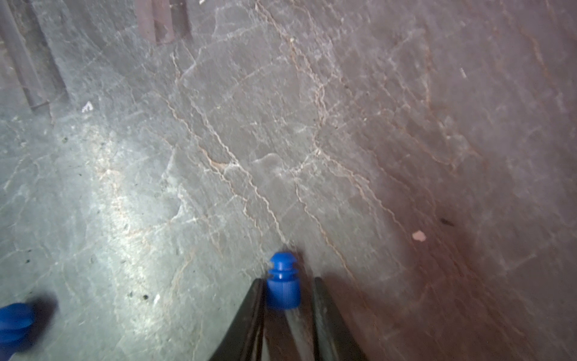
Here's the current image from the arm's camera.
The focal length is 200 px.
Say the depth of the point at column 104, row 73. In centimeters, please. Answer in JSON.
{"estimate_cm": 10.6}
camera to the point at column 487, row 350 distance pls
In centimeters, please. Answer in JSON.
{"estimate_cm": 10.8}
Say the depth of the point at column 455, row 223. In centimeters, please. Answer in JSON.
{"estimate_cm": 11.5}
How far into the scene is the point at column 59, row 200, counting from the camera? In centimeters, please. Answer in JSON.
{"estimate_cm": 9.6}
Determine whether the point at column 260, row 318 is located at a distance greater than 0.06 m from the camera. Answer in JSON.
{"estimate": true}
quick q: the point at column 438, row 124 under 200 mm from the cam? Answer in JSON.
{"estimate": true}
